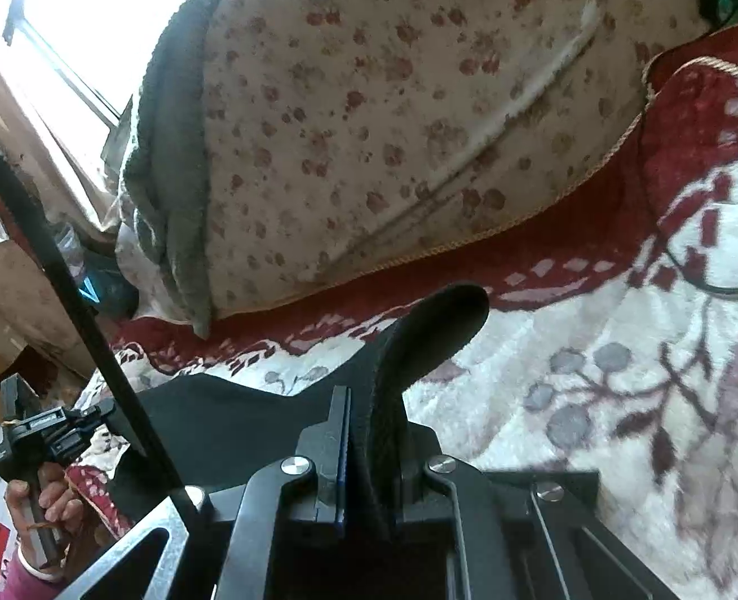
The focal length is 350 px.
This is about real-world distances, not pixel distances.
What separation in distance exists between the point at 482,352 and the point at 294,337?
27.9 cm

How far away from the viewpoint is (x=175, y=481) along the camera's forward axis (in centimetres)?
6.4

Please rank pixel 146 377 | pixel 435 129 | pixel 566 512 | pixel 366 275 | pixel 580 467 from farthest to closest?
pixel 146 377 > pixel 366 275 > pixel 435 129 > pixel 580 467 > pixel 566 512

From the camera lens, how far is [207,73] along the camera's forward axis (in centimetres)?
45.7

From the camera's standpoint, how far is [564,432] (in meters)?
0.165

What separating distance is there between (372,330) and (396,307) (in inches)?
1.49

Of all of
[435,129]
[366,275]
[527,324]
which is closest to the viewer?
[527,324]

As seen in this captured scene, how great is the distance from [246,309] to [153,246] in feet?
0.972

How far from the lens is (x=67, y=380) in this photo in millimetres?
1230

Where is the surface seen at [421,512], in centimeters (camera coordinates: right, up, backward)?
(1.2, -4.7, -6.7)

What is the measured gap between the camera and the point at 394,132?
1.252 ft

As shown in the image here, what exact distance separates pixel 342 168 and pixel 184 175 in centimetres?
36.1

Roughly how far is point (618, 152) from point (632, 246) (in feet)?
0.324

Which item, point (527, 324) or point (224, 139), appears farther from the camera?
point (224, 139)

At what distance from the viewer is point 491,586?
42 mm

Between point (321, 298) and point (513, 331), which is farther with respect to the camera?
point (321, 298)

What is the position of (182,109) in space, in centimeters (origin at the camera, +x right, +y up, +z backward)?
(-34.3, 35.7, -50.6)

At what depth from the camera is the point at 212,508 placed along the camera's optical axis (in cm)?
6.4

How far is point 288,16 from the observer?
1.176 feet

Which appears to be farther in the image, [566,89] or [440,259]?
[440,259]

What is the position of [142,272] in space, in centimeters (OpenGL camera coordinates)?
(-66.9, 8.7, -86.8)

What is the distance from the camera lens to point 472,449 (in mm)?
194

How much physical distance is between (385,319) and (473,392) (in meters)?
0.154
